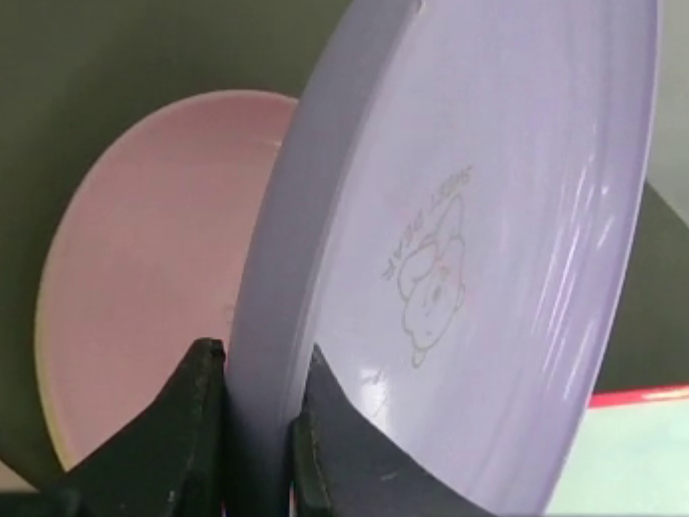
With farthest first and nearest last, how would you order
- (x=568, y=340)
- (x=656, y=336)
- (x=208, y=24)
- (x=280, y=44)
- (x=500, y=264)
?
(x=656, y=336), (x=280, y=44), (x=208, y=24), (x=568, y=340), (x=500, y=264)

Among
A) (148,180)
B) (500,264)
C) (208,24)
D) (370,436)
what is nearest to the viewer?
(370,436)

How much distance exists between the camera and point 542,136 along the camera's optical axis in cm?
22.5

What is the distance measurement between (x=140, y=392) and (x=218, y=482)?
0.577ft

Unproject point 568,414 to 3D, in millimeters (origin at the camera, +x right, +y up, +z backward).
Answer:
(70, -49, -257)

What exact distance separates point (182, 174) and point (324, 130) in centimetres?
20.2

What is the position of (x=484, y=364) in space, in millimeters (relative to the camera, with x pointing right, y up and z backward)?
(40, -31, -233)

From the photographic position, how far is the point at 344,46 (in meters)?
0.113

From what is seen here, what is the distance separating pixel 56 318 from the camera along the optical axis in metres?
0.244

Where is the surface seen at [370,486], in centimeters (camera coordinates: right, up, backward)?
(0.2, -2.3, -8.0)

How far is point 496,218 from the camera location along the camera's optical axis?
21.7cm

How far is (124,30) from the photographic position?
32.5 centimetres

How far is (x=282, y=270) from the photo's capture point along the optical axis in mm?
105

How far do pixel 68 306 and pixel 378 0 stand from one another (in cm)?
17.4

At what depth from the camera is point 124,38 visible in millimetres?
324

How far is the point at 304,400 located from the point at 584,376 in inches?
6.79

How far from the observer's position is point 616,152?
24.8cm

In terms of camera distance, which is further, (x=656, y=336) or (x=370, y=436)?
(x=656, y=336)

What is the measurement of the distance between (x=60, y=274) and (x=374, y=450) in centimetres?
18.3

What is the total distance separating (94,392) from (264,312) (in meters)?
0.172

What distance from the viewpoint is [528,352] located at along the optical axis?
0.822 ft

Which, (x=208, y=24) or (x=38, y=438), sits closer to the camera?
(x=38, y=438)
